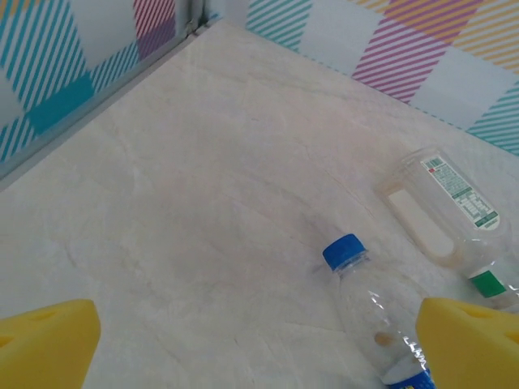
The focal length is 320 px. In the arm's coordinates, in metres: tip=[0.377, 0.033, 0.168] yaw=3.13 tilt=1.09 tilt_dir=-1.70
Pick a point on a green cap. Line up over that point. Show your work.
Green cap: pixel (489, 284)
Going straight down, the gripper lands at: (209, 376)
Error right in the picture ~ 0.217 m
Error up in the picture ~ 0.064 m
Picture right, in the arm's axes = (cos(yaw), sin(yaw)) = (cos(3.13), sin(3.13)) = (-1.000, 0.012)
Picture up, in the arm's axes = (-sin(yaw), cos(yaw)) = (-0.012, -1.000)
Move = error right * picture right + error up * picture up = 0.217 * (-1.000, 0.012) + 0.064 * (-0.012, -1.000) = (-0.218, -0.061) m
New position = tip + move = (0.377, 0.033) + (-0.218, -0.061) = (0.159, -0.028) m
Distance to move = sqrt((-0.218)**2 + (-0.061)**2) = 0.226 m
Lined up already (within 0.02 m)? 0.226 >= 0.02, so no
